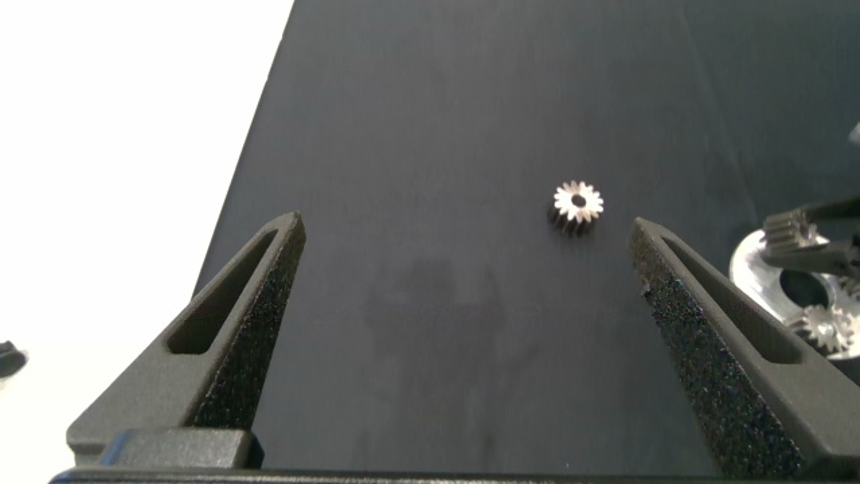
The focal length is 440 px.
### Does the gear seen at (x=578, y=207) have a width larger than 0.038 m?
yes

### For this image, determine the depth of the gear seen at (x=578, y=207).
437 mm

